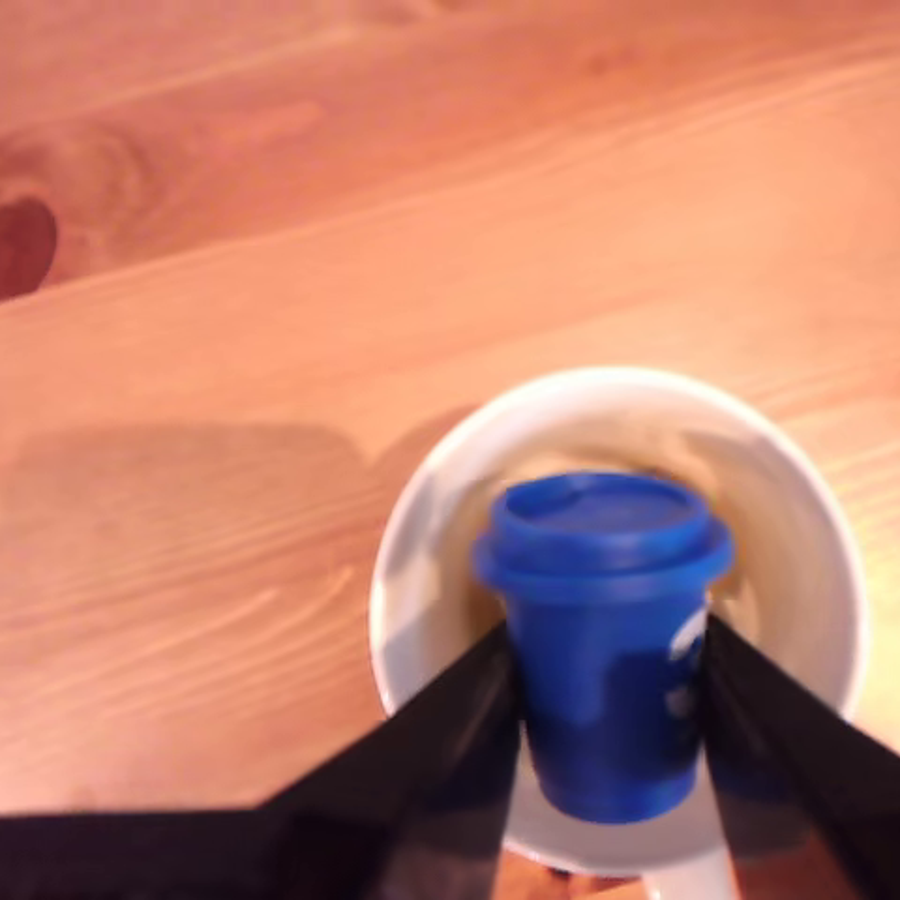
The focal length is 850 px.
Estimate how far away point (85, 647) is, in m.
0.22
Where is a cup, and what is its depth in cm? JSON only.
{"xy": [600, 561], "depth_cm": 10.0}
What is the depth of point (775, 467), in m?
0.15
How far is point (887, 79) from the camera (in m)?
0.23
